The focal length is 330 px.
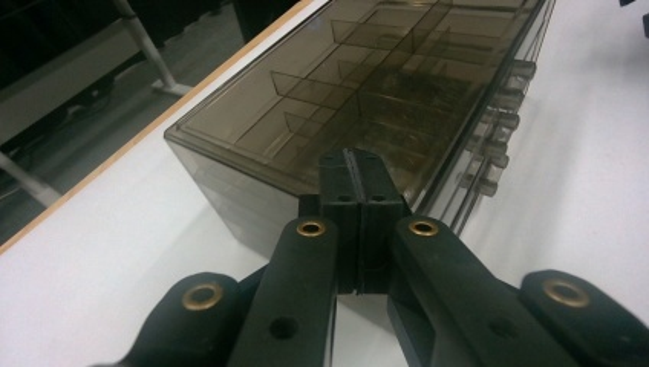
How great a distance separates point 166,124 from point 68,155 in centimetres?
158.6

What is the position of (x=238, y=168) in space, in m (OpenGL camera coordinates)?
(-0.036, 0.006, -0.141)

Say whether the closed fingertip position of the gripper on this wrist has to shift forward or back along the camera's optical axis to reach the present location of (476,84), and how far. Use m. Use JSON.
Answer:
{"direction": "forward", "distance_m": 0.033}

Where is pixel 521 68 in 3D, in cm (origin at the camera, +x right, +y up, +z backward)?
(10.0, 5.8, -16.7)

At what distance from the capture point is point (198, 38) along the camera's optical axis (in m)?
2.252

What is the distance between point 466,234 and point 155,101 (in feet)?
6.142

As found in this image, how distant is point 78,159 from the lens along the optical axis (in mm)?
1514

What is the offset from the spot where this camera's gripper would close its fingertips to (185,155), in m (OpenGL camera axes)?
(-0.080, 0.021, -0.054)

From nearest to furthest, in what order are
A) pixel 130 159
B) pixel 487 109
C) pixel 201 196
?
pixel 487 109 → pixel 201 196 → pixel 130 159

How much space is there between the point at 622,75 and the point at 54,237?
49.7cm

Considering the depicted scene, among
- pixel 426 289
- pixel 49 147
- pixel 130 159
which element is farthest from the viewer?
pixel 49 147

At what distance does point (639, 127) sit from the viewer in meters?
0.241

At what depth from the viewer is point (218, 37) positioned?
2.219 metres

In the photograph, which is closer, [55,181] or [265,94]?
[265,94]

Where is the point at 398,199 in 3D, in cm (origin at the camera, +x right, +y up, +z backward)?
(1.9, -0.4, -8.2)

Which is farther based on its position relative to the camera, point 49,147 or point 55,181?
point 49,147

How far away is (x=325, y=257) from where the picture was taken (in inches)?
2.59

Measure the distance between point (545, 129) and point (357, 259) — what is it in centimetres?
24.4

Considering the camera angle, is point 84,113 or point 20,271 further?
point 84,113

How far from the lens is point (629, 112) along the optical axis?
0.252 meters

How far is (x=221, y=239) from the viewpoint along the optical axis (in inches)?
9.53

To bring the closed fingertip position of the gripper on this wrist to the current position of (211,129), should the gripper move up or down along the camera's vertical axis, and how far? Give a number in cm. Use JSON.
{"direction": "up", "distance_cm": 3.6}

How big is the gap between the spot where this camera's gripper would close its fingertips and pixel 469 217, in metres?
0.136

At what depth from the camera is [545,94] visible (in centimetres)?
28.2

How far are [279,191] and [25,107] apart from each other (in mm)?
1681

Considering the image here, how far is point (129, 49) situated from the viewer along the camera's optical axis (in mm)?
1573

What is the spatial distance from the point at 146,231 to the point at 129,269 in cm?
3.2
